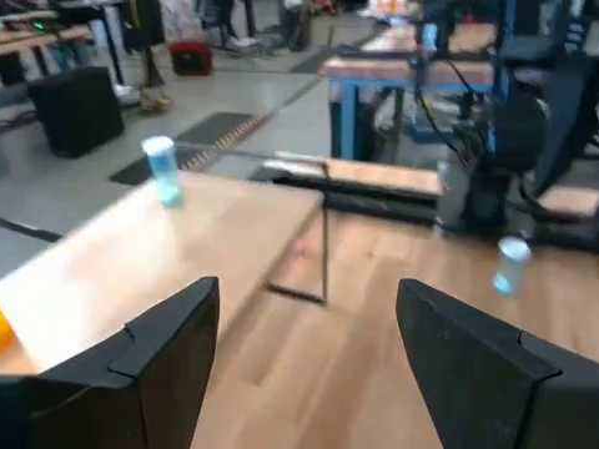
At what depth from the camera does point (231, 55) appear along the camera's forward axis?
17.947 feet

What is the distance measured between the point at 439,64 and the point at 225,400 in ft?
4.551

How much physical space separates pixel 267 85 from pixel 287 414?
4222mm

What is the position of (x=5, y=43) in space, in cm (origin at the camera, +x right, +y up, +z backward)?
(-201.4, 124.5, -265.3)

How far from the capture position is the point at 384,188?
0.661m

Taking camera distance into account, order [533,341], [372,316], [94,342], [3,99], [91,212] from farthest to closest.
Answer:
1. [3,99]
2. [91,212]
3. [372,316]
4. [94,342]
5. [533,341]

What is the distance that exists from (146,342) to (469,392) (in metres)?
0.059

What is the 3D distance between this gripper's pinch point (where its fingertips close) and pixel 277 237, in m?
0.232

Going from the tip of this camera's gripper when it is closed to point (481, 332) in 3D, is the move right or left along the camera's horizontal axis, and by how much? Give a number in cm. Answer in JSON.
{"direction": "right", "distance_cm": 2.9}

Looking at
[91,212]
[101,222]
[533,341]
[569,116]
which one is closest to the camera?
[533,341]

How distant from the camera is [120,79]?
4.094m

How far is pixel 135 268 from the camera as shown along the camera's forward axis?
1.019 ft

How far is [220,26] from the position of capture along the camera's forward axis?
5.410m

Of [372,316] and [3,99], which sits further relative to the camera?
[3,99]

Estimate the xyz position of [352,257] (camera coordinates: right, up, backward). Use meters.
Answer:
(0.071, -0.045, -0.548)

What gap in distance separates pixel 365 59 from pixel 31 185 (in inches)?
91.80

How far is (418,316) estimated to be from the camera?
95 mm

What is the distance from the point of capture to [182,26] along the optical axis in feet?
16.908

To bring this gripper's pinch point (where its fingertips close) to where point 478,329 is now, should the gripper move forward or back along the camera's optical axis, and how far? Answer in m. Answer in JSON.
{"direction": "back", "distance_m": 0.033}

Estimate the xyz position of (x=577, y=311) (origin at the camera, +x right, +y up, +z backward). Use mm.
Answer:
(304, -95, -454)

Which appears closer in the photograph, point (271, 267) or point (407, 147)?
point (271, 267)

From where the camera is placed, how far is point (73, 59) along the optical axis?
327.3cm

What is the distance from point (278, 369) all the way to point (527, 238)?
1.203ft

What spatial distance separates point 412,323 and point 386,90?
2379mm

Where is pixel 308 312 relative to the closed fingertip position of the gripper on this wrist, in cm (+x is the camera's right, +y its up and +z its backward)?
(0.6, -8.2, -35.8)

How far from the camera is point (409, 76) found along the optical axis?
144.4cm
